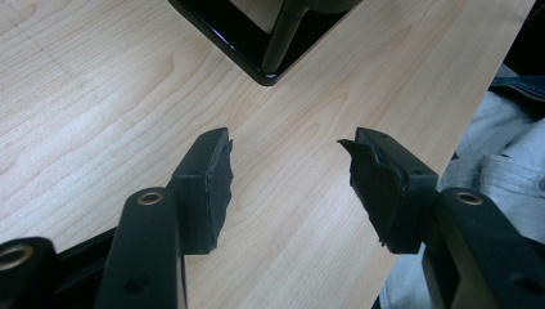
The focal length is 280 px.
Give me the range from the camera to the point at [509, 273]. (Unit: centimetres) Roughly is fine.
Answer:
5
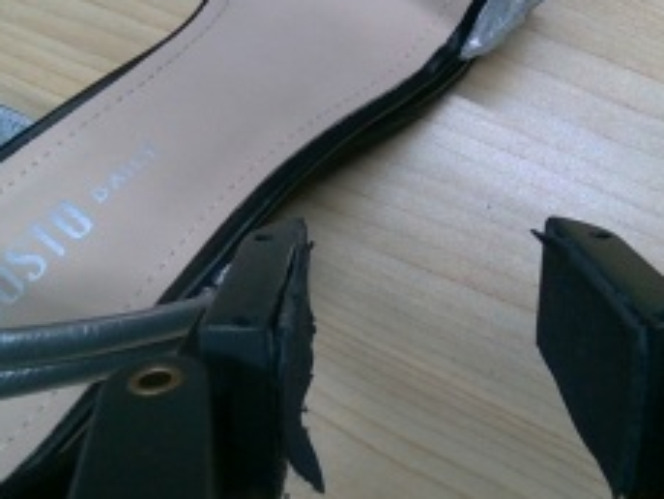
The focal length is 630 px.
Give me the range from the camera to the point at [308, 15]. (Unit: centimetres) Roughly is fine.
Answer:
16
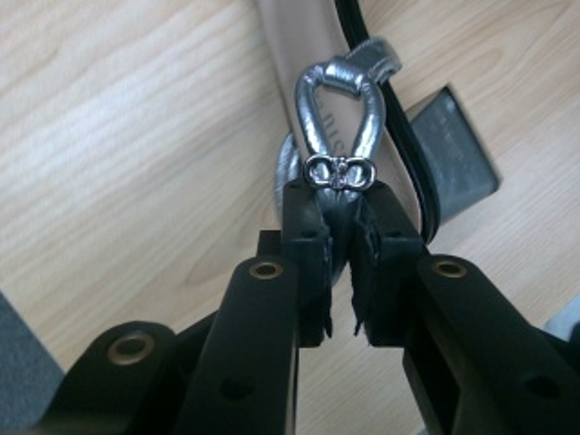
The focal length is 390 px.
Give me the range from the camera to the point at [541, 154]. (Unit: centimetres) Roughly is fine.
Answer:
20
